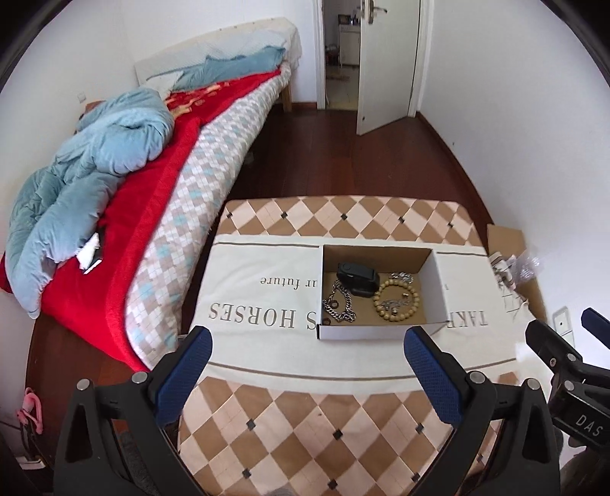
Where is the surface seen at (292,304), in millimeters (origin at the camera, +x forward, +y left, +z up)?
(364, 23, -72)

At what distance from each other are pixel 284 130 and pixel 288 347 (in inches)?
67.26

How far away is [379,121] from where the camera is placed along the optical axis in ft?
5.09

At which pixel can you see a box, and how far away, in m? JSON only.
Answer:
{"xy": [376, 330], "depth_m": 0.279}

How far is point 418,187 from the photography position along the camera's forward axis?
1187 millimetres

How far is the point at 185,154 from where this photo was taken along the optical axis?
573mm

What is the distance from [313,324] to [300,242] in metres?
0.16

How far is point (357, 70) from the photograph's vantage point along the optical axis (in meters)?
3.10

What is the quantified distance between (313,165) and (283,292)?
1.12 metres

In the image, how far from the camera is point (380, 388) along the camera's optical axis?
11.16 inches

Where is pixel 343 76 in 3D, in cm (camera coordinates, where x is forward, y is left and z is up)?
(275.0, -56.1, 280.0)

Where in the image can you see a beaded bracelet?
[397, 301]

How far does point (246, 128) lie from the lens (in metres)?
0.77

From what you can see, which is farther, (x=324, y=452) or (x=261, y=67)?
(x=261, y=67)

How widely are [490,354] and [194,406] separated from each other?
48.8cm

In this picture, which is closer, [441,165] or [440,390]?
[440,390]

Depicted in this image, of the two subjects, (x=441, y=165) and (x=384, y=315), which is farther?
(x=441, y=165)

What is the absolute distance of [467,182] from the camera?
114.1 centimetres

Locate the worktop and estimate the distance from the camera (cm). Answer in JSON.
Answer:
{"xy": [267, 412], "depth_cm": 27.1}

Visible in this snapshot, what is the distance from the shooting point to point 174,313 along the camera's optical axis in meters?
0.40
